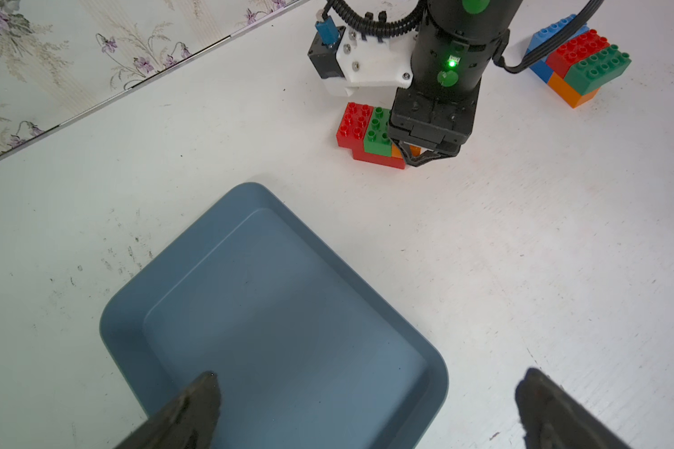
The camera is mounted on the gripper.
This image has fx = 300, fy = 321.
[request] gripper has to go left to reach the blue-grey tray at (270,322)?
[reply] yes
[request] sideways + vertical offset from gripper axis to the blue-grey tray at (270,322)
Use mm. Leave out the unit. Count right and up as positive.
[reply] -98, -135
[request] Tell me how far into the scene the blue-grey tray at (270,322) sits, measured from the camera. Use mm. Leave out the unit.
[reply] 297
